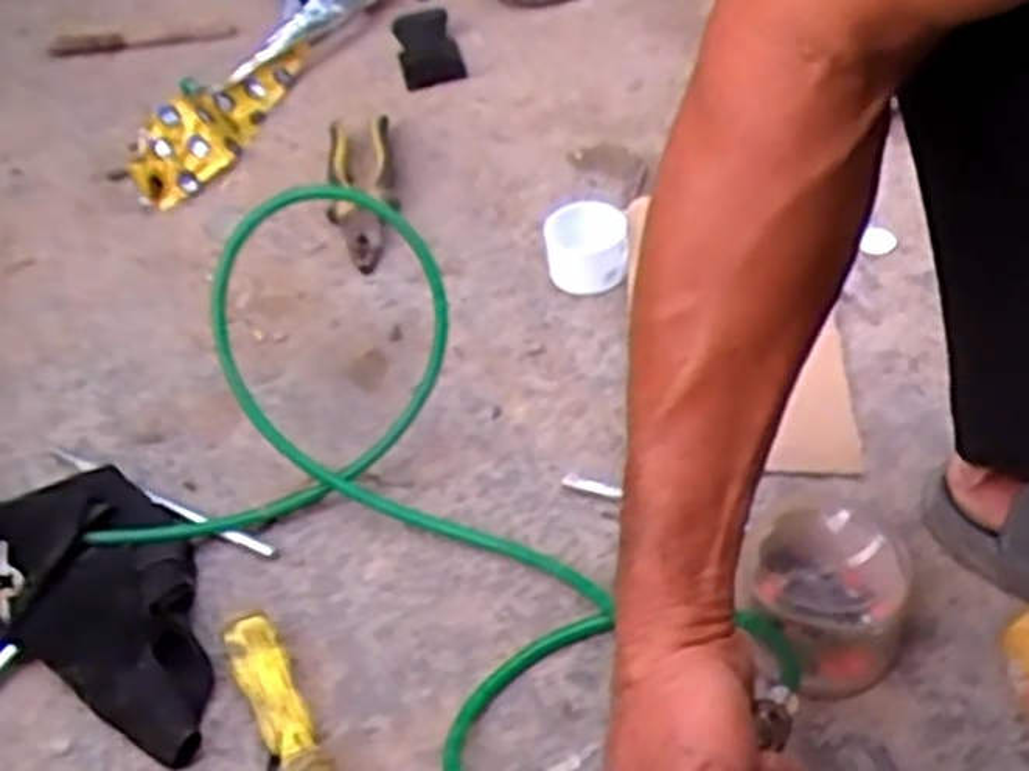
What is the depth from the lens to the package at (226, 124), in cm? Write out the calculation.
Edges: (304, 43), (147, 205)
Real span across the line of sight: about 21.0 cm
Span in pixels = sqrt((304 - 147)^2 + (205 - 43)^2) = 226 px
Focal length: about 1070 px
Depth = focal length * real span / span in pixels = 1070 * 21.0 / 226 = 99.4 cm
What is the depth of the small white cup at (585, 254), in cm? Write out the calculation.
Edges: (585, 200), (585, 295)
Real span across the line of sight: about 7.0 cm
Span in pixels = 295 - 200 = 95 px
Depth = focal length * real span / span in pixels = 1070 * 7.0 / 95 = 78.8 cm
